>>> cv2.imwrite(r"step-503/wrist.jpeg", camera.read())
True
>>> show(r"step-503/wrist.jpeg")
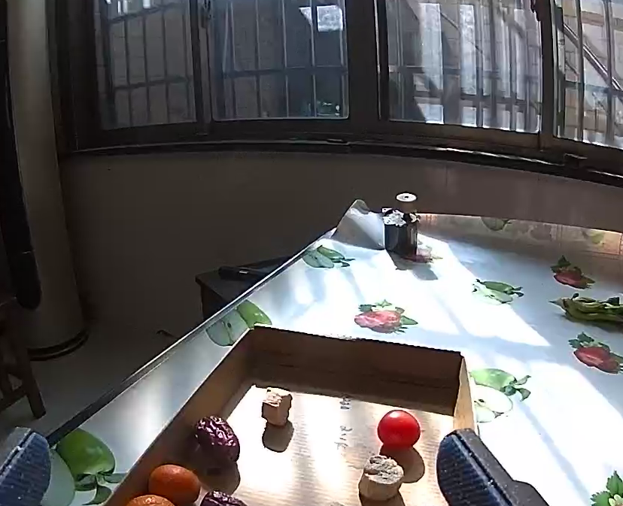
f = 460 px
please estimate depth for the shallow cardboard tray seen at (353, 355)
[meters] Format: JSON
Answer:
{"result_m": 0.41}
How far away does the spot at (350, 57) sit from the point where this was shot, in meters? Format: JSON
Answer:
{"result_m": 1.50}
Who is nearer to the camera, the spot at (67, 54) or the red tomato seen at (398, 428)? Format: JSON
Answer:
{"result": "red tomato seen at (398, 428)"}
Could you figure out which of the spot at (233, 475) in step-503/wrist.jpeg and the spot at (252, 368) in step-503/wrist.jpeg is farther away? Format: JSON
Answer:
{"result": "spot at (252, 368) in step-503/wrist.jpeg"}
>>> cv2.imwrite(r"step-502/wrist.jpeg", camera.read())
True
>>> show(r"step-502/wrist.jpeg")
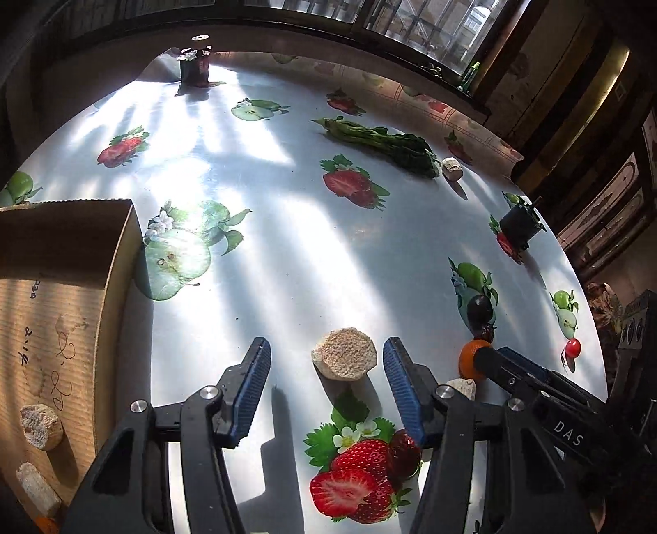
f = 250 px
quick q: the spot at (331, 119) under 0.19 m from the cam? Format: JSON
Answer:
{"result": false}
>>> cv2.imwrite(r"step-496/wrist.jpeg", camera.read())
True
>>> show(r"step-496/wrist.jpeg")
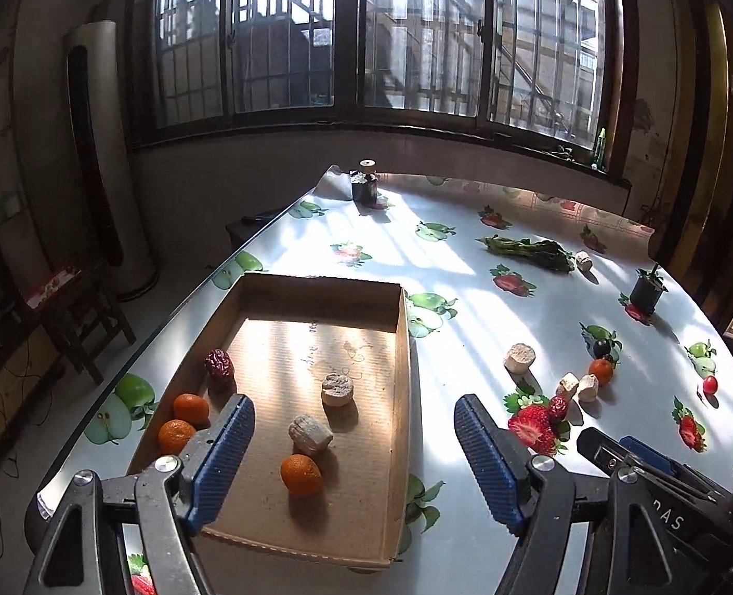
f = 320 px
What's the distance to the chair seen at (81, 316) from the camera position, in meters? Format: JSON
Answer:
{"result_m": 1.22}
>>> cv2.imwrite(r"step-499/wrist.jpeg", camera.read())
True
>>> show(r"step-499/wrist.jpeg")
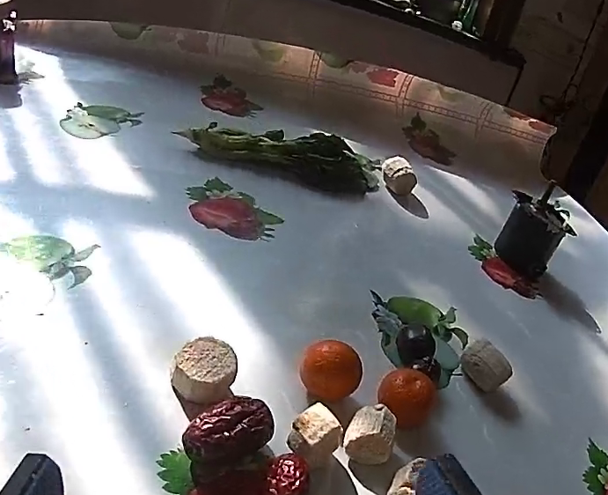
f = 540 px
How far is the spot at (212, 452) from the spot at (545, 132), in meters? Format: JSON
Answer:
{"result_m": 0.68}
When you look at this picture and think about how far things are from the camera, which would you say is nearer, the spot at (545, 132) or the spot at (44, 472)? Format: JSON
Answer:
{"result": "spot at (44, 472)"}
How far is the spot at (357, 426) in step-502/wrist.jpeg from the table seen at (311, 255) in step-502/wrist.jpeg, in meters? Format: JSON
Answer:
{"result_m": 0.12}
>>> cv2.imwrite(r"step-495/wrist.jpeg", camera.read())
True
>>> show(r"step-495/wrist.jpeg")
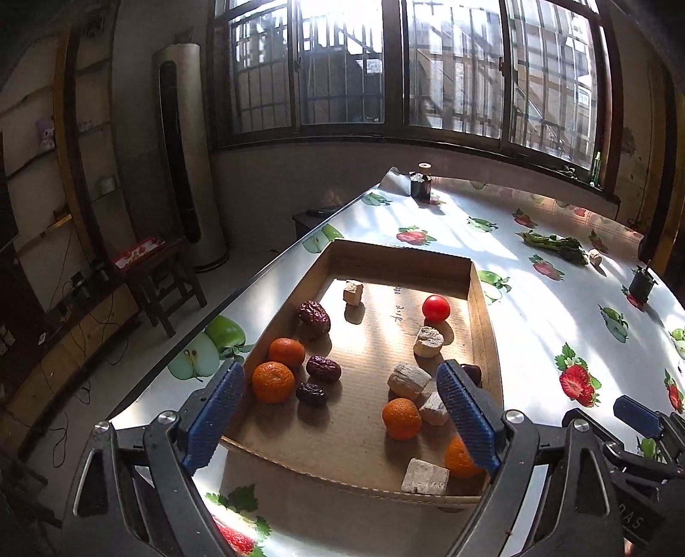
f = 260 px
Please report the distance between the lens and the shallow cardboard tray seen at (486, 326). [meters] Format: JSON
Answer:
{"result_m": 0.24}
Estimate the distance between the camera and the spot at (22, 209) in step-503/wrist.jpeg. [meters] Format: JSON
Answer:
{"result_m": 1.56}
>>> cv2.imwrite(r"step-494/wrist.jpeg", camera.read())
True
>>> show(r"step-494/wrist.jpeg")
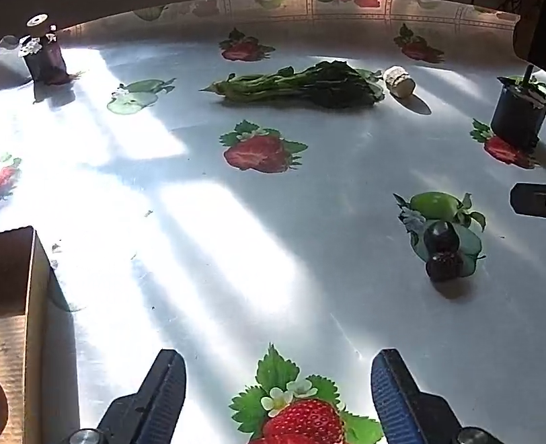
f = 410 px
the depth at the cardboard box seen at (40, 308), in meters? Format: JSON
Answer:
{"result_m": 0.23}
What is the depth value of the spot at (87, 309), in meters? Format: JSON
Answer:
{"result_m": 0.24}
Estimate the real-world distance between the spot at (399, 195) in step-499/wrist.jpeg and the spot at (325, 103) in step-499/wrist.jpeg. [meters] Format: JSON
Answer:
{"result_m": 0.20}
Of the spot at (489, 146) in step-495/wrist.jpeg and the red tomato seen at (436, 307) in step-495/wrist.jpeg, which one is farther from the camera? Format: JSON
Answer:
{"result": "spot at (489, 146) in step-495/wrist.jpeg"}
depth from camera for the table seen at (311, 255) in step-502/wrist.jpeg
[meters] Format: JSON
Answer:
{"result_m": 0.18}
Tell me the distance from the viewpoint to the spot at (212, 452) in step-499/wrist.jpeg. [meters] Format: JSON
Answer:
{"result_m": 0.22}
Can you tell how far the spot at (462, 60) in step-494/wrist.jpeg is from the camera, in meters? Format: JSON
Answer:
{"result_m": 0.57}
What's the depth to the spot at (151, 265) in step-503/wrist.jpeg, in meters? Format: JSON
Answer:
{"result_m": 1.88}
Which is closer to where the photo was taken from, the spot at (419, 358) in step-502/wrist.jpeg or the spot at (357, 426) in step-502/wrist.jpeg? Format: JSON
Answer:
{"result": "spot at (357, 426) in step-502/wrist.jpeg"}
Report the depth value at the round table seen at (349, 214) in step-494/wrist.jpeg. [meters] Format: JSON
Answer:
{"result_m": 0.31}
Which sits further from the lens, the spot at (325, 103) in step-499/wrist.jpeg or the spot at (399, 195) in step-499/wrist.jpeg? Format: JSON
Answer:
{"result": "spot at (325, 103) in step-499/wrist.jpeg"}
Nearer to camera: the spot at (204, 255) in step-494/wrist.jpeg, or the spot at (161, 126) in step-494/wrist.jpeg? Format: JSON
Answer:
{"result": "spot at (204, 255) in step-494/wrist.jpeg"}
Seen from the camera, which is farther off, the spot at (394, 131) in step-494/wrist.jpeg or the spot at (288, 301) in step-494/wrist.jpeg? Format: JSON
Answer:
{"result": "spot at (394, 131) in step-494/wrist.jpeg"}
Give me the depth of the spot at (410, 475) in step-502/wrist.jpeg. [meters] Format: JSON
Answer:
{"result_m": 0.12}
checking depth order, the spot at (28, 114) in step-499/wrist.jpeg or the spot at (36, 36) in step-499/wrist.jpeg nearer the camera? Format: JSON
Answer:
{"result": "spot at (28, 114) in step-499/wrist.jpeg"}
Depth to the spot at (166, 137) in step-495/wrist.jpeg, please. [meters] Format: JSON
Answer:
{"result_m": 1.20}
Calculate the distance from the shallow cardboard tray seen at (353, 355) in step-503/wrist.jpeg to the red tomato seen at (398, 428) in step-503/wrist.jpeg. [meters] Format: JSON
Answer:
{"result_m": 0.11}
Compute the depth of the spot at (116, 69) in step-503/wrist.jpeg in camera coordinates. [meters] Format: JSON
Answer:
{"result_m": 1.90}
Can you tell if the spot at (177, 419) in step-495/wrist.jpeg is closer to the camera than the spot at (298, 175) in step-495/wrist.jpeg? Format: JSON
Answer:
{"result": true}
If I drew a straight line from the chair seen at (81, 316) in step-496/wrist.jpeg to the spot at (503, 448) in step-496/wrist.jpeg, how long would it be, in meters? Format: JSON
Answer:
{"result_m": 1.95}
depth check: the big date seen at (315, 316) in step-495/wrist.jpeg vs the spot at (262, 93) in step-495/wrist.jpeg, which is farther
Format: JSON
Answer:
{"result": "spot at (262, 93) in step-495/wrist.jpeg"}
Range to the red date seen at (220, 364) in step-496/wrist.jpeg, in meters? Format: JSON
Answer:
{"result_m": 0.28}
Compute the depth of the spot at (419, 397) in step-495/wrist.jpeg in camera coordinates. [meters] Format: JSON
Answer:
{"result_m": 0.21}
